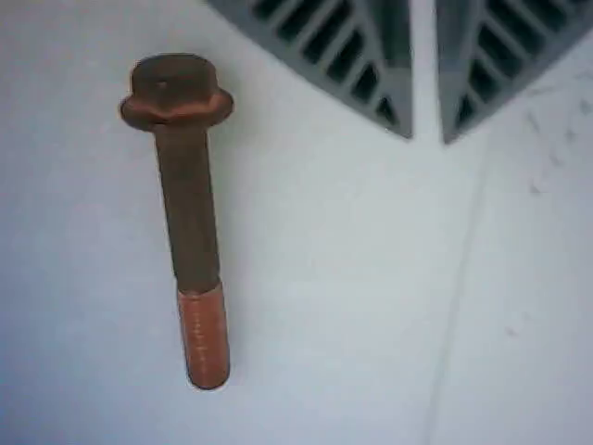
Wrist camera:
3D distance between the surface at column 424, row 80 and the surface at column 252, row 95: 0.073 meters.
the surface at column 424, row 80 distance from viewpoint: 0.173 meters.
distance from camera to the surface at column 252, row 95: 0.185 meters.
